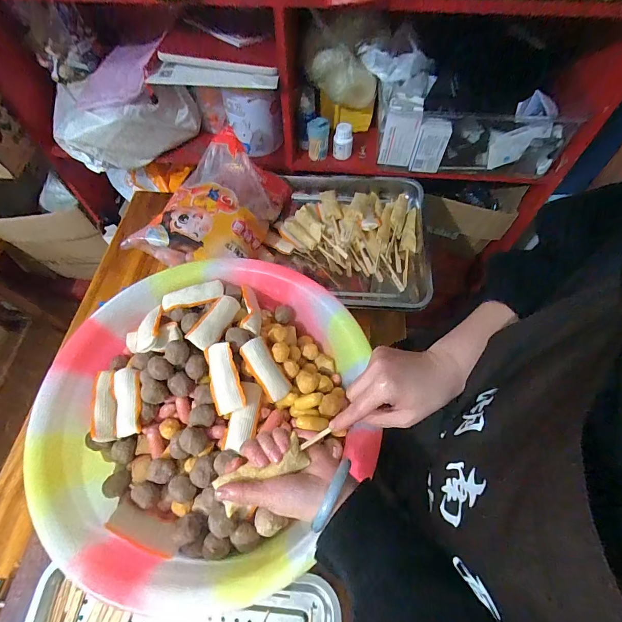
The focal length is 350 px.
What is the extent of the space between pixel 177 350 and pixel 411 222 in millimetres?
522

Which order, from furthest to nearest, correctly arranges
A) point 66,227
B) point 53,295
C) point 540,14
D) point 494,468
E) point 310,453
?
point 53,295
point 66,227
point 540,14
point 310,453
point 494,468

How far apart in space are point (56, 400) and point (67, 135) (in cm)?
56.3

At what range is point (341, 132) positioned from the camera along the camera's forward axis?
29.82 inches

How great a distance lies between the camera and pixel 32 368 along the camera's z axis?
1350mm

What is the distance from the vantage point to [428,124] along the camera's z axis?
697mm

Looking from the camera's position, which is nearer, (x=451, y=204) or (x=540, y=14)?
(x=540, y=14)

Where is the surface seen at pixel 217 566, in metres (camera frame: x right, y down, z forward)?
(-0.112, 0.305, 0.420)

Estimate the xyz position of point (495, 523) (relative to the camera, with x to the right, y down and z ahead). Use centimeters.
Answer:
(12.0, 13.8, 22.8)

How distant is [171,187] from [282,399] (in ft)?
2.266

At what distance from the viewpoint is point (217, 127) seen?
33.19 inches

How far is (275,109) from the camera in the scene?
2.483 feet

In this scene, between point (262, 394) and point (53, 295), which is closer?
point (262, 394)

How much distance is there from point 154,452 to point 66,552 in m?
0.136

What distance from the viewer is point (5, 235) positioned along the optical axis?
1081mm

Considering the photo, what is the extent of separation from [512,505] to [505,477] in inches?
0.72

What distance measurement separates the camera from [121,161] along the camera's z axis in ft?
2.573

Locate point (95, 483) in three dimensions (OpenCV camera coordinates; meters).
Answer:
(-0.293, 0.234, 0.477)

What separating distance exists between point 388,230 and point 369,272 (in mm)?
98

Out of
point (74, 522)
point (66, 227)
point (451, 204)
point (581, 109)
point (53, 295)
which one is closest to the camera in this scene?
point (74, 522)

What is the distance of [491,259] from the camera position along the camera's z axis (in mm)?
1062

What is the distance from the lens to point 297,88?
0.702 m
